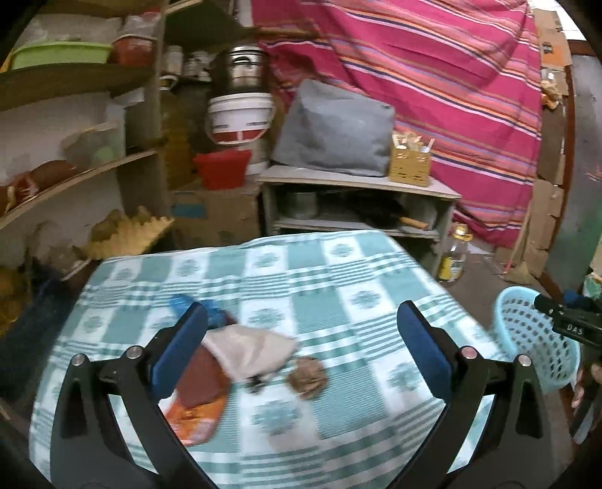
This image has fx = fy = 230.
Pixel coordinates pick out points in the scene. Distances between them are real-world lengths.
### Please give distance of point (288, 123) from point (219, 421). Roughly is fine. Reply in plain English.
Straight line: 0.99 m.

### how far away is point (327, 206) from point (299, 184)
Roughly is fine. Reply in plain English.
Estimated: 0.20 m.

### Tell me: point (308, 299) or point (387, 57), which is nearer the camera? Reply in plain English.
Pretty sure it's point (308, 299).

